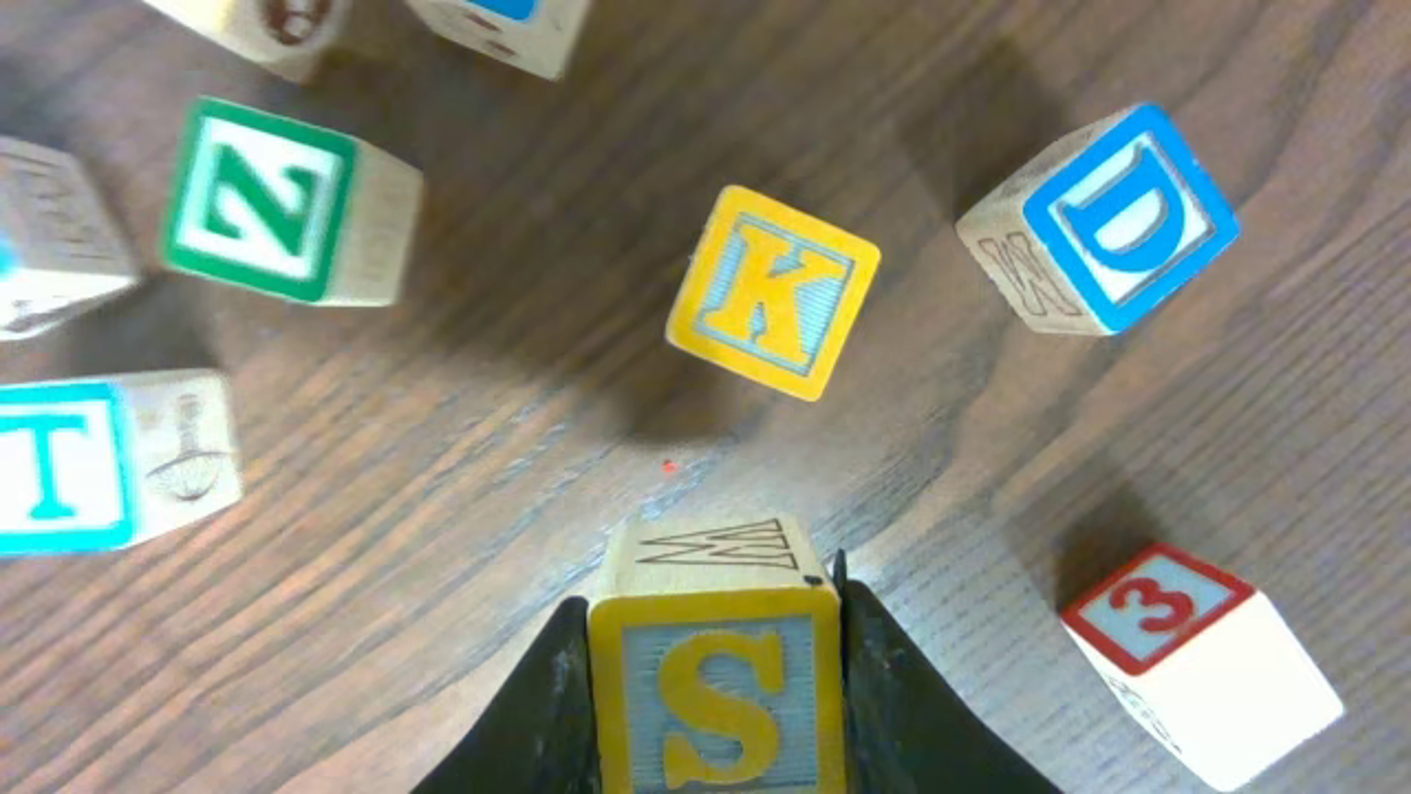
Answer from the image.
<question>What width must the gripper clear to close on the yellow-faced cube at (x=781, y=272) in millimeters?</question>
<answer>30</answer>
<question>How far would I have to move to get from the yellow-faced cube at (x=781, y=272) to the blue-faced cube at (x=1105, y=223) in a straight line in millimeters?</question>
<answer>58</answer>
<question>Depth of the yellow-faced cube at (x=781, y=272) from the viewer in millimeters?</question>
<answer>126</answer>
